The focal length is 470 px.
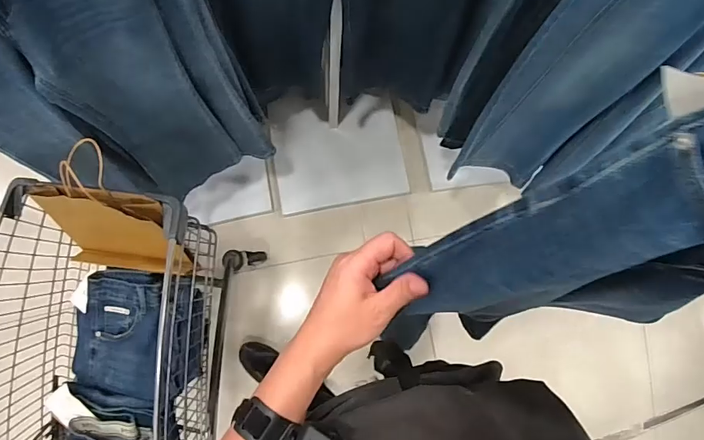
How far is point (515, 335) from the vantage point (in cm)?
144.6

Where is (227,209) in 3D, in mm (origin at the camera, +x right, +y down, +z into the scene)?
(-391, -39, 1452)

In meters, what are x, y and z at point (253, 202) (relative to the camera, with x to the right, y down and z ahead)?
(-0.312, -0.059, 1.477)

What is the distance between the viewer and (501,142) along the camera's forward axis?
3.409 ft

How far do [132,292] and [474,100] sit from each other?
80.3 cm

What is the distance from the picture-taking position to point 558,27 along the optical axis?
24.27 inches

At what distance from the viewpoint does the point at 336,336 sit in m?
0.378

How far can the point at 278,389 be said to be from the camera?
0.368 meters

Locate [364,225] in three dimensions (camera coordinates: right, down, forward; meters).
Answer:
(0.040, 0.019, 1.509)

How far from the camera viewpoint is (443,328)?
1.427 m

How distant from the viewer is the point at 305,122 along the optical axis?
1.528 meters

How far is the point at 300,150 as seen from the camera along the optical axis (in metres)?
1.513

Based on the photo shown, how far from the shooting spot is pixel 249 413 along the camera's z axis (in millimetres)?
364

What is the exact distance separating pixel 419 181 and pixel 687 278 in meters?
1.215

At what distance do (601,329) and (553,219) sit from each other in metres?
1.496
